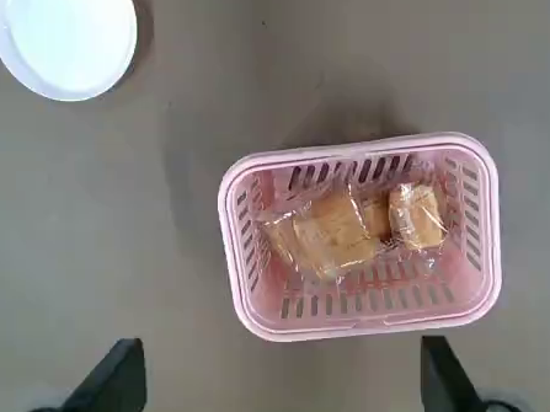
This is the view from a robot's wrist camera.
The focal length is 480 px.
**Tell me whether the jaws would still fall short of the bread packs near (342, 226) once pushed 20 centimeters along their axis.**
yep

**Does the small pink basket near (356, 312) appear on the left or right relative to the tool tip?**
right

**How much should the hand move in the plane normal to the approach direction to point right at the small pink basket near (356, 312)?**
right by 5.3 centimeters, down by 13.0 centimeters

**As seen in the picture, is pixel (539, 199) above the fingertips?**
yep

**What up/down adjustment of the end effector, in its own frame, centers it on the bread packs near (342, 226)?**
down by 4.1 centimeters

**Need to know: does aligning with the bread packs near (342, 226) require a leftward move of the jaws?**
nope

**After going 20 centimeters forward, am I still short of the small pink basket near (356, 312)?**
yep

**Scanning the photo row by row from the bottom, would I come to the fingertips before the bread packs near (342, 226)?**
yep

